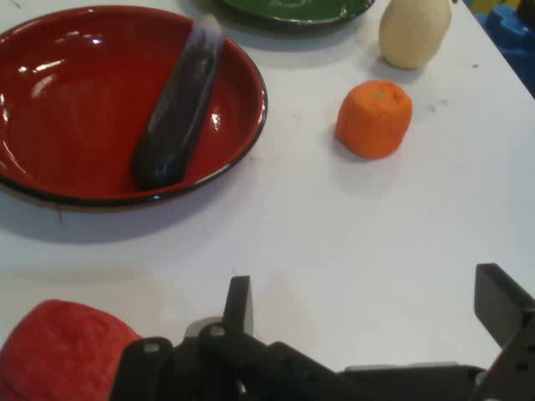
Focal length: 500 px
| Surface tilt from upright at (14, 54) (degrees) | 18 |
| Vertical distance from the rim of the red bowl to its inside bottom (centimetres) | 3.4 |
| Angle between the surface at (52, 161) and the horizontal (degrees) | 1 |
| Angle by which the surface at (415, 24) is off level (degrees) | 73 |
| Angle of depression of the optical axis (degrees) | 50 |
